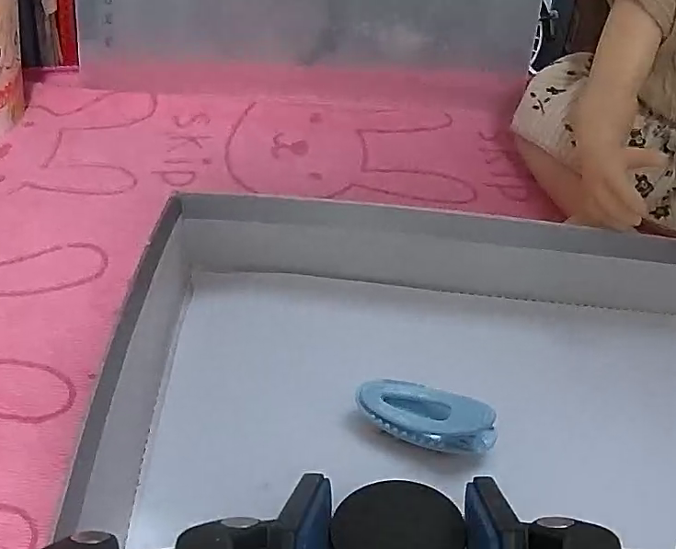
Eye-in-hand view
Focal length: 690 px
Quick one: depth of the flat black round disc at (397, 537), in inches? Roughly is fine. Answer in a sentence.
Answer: The flat black round disc at (397, 537) sits 6 inches from the camera.
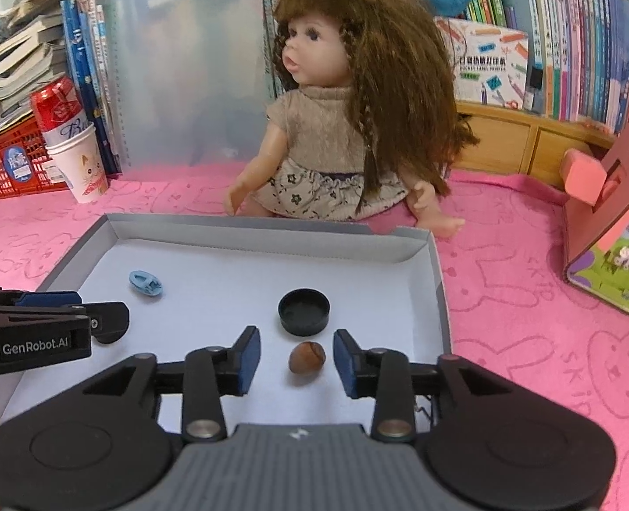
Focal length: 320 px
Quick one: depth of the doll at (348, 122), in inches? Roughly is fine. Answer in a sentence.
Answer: The doll at (348, 122) sits 10 inches from the camera.
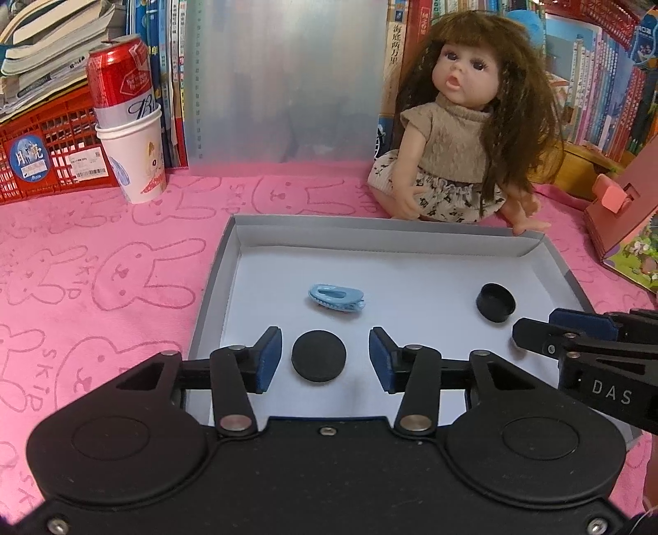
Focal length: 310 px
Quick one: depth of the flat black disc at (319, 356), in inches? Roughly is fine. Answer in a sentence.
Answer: The flat black disc at (319, 356) sits 7 inches from the camera.
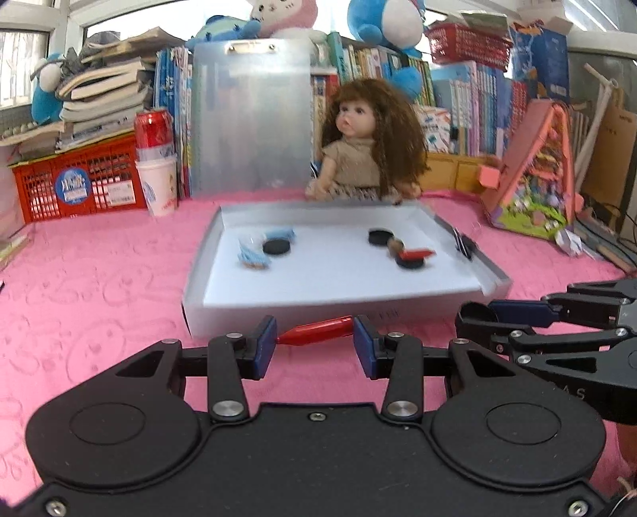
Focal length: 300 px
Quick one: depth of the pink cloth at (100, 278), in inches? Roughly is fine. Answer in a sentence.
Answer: The pink cloth at (100, 278) sits 11 inches from the camera.
